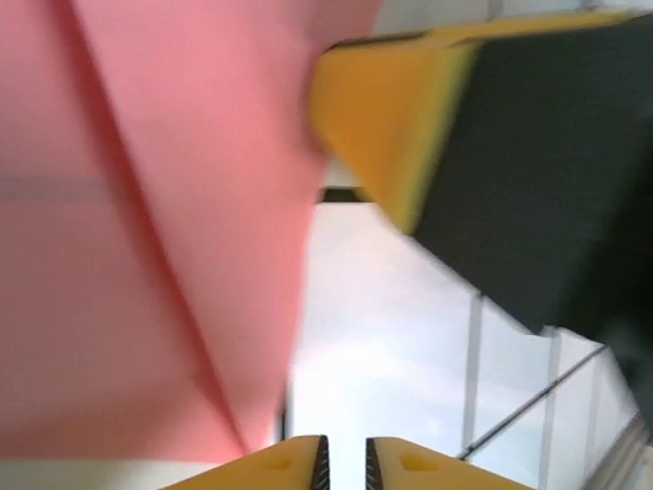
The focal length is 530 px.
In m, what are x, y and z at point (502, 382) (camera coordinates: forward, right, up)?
(0.222, 0.076, -0.059)

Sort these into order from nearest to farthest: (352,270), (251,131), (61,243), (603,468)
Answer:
(61,243) → (251,131) → (352,270) → (603,468)

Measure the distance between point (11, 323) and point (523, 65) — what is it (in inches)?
3.43

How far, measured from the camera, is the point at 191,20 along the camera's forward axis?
96 mm

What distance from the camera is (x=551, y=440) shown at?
28.6 centimetres

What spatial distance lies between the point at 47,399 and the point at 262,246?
5.0cm

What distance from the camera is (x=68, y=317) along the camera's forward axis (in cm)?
8.3

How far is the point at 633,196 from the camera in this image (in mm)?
86

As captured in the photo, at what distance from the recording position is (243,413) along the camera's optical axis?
4.43 inches

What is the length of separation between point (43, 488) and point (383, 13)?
12.8 centimetres

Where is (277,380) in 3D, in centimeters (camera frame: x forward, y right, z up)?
(11.9, -1.1, -3.1)

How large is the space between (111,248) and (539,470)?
26.9 centimetres

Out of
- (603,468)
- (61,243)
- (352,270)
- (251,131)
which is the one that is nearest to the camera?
(61,243)

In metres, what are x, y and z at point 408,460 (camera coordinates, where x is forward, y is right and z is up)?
(0.079, 0.013, -0.033)

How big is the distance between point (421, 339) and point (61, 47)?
0.416 ft

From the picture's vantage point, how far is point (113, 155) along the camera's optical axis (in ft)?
0.286

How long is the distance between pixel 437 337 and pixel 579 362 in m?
0.186

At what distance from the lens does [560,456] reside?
0.303 m

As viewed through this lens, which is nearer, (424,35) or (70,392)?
(70,392)

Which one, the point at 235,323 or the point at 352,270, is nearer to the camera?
the point at 235,323

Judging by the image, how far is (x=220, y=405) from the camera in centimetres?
10.8

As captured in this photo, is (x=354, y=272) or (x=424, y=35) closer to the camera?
(x=424, y=35)

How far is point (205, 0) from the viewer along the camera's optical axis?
98mm
